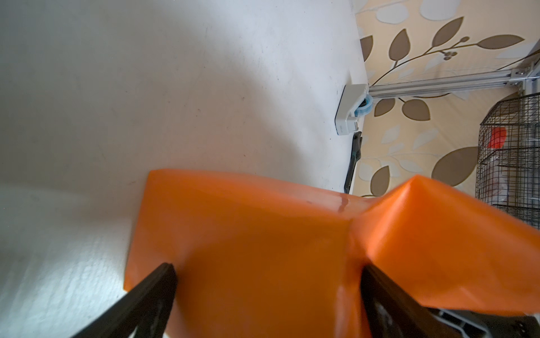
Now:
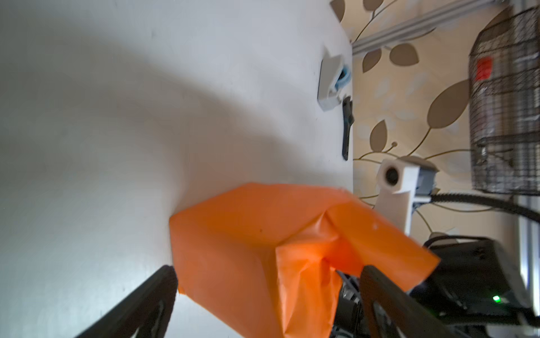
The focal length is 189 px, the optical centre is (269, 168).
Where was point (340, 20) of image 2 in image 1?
[364, 60]
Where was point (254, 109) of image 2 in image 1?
[278, 95]
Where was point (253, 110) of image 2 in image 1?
[276, 96]
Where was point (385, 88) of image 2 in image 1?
[394, 135]
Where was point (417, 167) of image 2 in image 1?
moved
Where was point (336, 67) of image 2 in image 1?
[359, 95]
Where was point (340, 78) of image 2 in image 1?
[361, 105]
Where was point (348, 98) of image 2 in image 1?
[359, 133]
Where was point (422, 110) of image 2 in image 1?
[428, 165]
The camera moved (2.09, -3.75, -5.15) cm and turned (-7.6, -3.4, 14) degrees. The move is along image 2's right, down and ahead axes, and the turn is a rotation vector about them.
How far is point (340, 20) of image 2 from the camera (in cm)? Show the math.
Match in image 1: (364, 60)
Lens distortion: small, but non-square pixels can throw off triangulation
Depth by eye ≈ 61.5 cm
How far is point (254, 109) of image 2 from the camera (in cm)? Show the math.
Match in image 1: (278, 95)
Lens distortion: small
Without the rotation = (278, 95) rotated by (7.6, 3.4, -14) degrees = (268, 63)
Disparity in y = 63 - 109 = -46 px
Pixels from centre = 63 - 168 = -105 px
Depth = (focal length × move down - pixels from centre × move ahead) / disparity = (189 × (-3.75) - (-105) × (-5.15)) / (-46) = (-708.75 - 540.75) / (-46) = -1249.5 / (-46) = 27.2 cm
